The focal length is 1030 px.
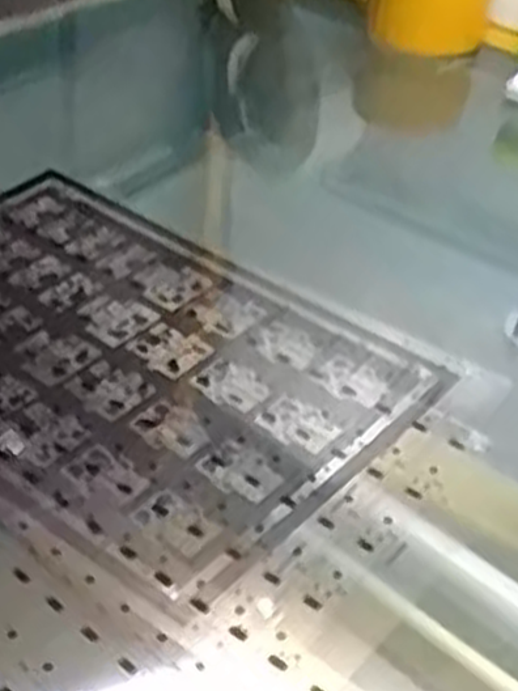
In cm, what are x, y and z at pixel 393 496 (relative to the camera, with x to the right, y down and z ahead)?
(5.0, 5.7, 39.1)

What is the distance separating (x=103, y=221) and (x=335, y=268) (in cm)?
46.9

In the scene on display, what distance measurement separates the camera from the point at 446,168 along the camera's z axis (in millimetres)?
851

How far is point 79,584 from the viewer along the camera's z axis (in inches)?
13.20

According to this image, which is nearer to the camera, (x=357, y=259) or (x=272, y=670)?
(x=272, y=670)

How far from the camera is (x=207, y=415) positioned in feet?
1.370

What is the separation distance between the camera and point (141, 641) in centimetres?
32.1

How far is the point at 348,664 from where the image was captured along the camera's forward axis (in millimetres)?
327

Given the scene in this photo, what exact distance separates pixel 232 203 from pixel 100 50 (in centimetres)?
24.1

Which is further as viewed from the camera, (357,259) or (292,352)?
(357,259)

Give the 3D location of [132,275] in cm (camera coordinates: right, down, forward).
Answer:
(-5.9, -3.2, 49.0)

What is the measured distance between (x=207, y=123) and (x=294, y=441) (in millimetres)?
585

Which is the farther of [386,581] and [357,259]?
[357,259]

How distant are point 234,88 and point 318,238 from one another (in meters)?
0.157

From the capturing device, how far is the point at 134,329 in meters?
0.460

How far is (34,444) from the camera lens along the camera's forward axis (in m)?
0.389

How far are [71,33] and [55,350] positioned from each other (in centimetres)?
39.2

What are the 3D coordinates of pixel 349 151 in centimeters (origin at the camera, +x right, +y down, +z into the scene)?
(7.2, -15.4, 87.1)

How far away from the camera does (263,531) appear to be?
37.0 centimetres

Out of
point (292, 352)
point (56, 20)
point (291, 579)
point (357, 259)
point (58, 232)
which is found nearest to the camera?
point (291, 579)

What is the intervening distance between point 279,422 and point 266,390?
2.2cm

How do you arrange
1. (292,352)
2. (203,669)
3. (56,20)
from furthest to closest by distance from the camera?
(56,20) > (292,352) > (203,669)

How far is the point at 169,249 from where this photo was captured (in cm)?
51.5
